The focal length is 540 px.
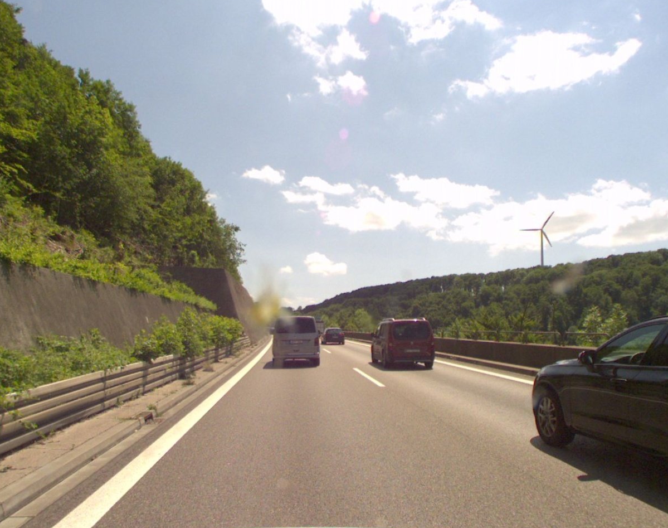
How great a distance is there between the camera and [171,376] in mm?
13305

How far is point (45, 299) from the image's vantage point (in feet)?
36.4

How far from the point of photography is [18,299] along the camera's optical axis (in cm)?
980

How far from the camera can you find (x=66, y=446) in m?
6.11

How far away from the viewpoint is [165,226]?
51.9 m

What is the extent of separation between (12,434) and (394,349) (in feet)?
47.4

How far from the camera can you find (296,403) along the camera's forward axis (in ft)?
34.4

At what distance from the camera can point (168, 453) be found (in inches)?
250

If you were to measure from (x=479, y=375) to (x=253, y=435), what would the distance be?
35.3 ft

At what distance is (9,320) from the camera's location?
30.2 ft

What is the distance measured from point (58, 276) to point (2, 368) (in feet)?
16.5

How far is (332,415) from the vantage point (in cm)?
923

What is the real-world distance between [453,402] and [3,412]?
7981 mm

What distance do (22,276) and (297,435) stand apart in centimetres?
680

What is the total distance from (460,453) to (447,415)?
287 centimetres

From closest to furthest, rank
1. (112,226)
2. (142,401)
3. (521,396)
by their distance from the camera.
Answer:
(142,401) → (521,396) → (112,226)

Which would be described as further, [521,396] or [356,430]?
[521,396]

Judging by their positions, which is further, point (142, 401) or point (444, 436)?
point (142, 401)

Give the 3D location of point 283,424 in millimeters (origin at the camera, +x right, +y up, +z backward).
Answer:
(-828, -2494, -8279)

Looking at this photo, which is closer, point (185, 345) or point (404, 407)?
point (404, 407)

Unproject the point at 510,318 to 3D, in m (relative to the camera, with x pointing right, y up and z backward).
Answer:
(10.31, -3.30, -32.99)

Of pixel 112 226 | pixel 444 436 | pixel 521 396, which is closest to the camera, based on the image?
pixel 444 436

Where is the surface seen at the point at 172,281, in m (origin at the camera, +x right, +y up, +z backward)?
(-9.73, -1.07, -31.55)
